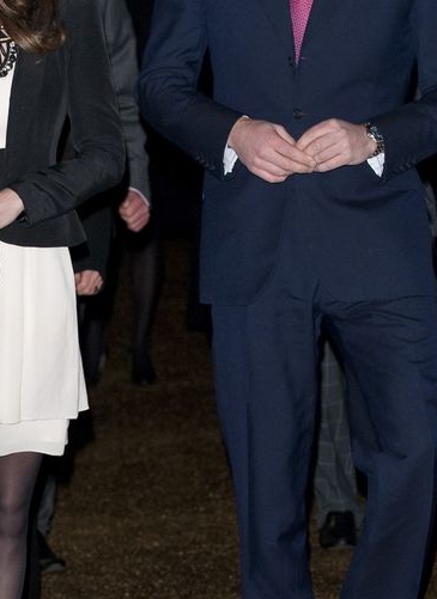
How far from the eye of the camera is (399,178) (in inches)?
196

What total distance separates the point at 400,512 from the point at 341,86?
3.34 feet

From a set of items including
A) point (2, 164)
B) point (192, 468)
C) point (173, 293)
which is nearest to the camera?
point (2, 164)

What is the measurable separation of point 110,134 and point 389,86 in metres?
0.67

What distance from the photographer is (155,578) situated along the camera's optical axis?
6890 millimetres

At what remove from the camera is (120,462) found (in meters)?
8.68

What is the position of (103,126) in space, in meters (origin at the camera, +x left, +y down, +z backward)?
(0.27, -0.41, -5.00)

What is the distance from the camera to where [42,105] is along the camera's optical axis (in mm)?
4898

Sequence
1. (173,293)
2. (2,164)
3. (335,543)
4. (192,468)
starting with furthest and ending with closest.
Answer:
(173,293) → (192,468) → (335,543) → (2,164)

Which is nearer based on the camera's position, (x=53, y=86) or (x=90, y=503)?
(x=53, y=86)

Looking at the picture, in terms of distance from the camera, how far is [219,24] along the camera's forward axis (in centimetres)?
498

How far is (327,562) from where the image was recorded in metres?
7.00

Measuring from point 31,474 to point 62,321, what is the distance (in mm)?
368

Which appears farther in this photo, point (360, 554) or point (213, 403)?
point (213, 403)

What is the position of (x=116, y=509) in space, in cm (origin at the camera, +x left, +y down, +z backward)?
(38, 79, -788)

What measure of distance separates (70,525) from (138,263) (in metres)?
2.62

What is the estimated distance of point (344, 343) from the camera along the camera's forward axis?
16.6 ft

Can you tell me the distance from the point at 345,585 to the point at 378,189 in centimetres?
98

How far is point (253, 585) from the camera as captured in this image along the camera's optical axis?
16.5ft

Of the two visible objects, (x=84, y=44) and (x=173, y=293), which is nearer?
(x=84, y=44)

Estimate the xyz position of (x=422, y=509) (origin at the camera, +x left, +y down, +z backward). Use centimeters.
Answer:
(-48, 50, -501)

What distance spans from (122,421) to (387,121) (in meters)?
4.84

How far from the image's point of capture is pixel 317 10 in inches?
192
